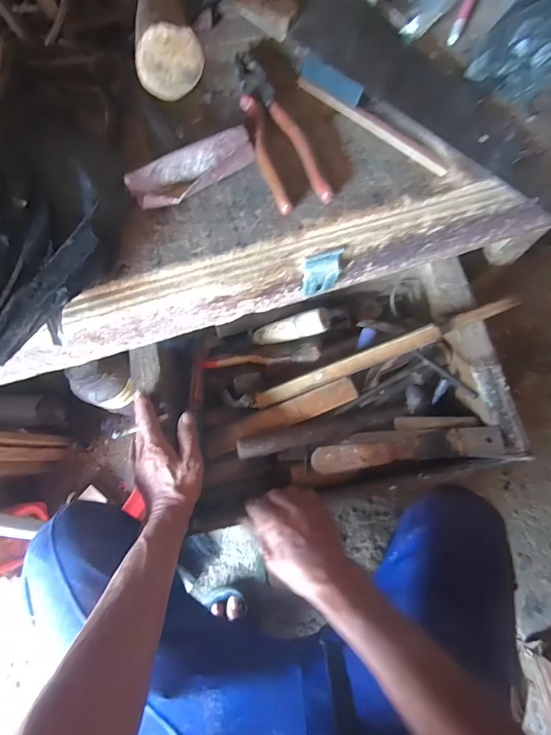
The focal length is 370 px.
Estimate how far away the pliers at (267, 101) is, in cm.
34.7
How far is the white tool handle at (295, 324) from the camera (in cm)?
56.8
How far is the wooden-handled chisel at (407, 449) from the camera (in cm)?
50.1
